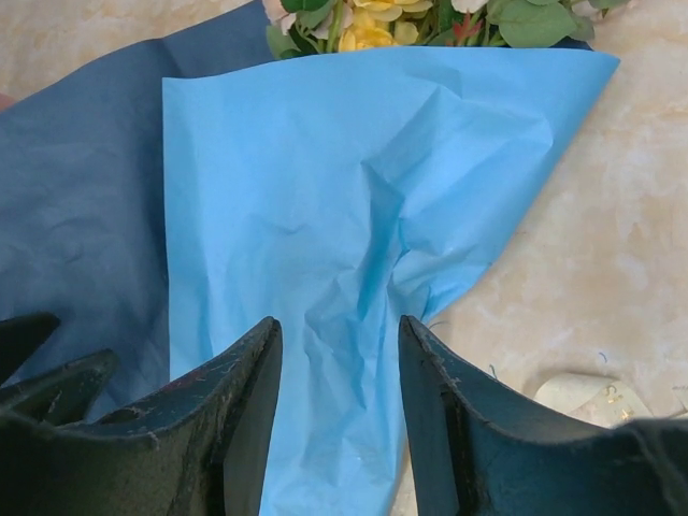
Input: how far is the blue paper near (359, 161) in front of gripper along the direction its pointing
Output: 0.146m.
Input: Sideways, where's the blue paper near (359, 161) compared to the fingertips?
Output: Right by 0.009m.
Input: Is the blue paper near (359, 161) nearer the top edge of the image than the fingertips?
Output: Yes.
